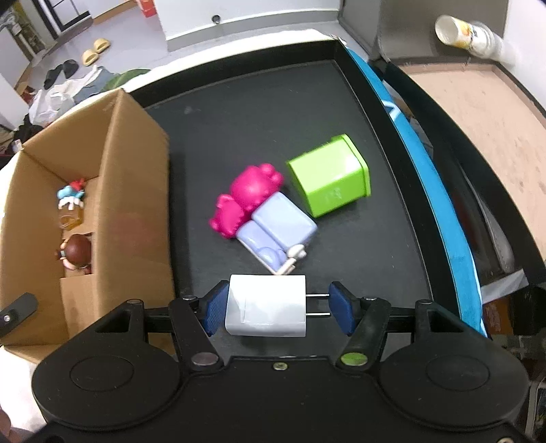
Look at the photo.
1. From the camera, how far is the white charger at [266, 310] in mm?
I'd estimate 128 millimetres.
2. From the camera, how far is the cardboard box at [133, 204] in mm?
I'd estimate 151 millimetres.
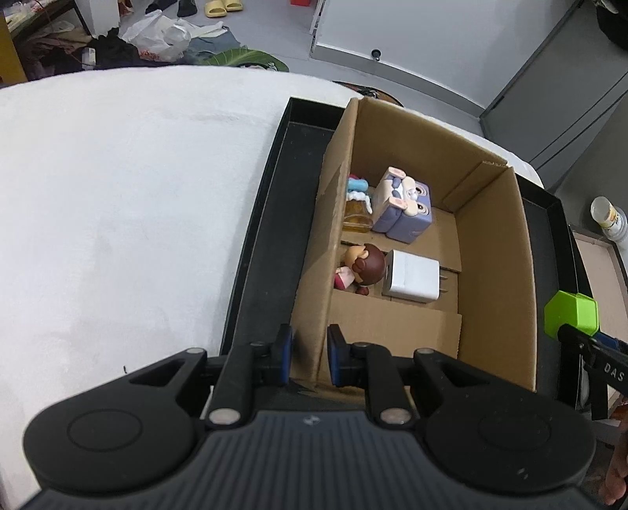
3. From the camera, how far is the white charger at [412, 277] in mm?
I'd estimate 235 millimetres.
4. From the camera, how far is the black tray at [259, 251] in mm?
I'd estimate 240 millimetres.
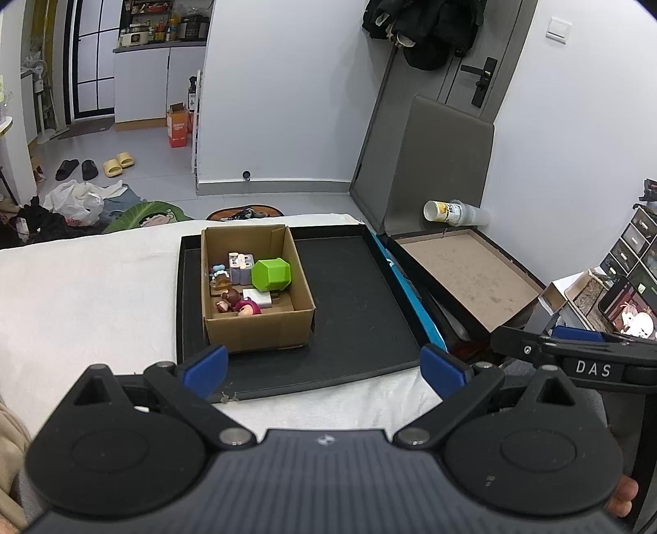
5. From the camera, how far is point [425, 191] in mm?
I'd estimate 883 millimetres.
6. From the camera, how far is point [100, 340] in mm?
I'd estimate 401 millimetres.
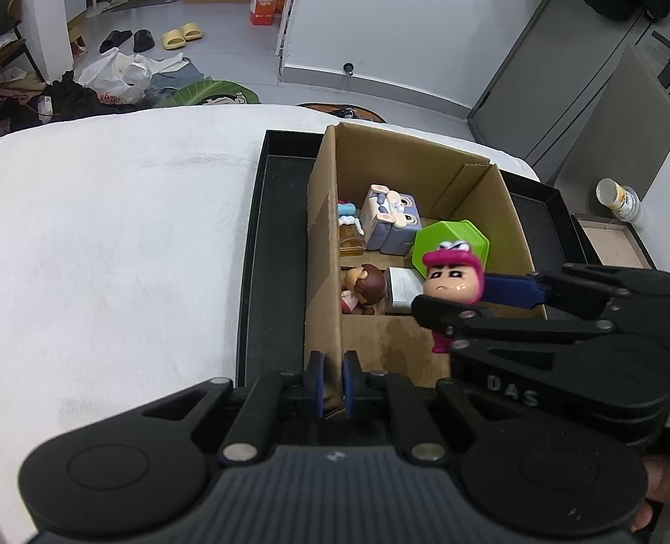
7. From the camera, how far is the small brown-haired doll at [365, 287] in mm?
I'd estimate 245 millimetres.
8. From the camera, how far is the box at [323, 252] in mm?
I'd estimate 193 millimetres.
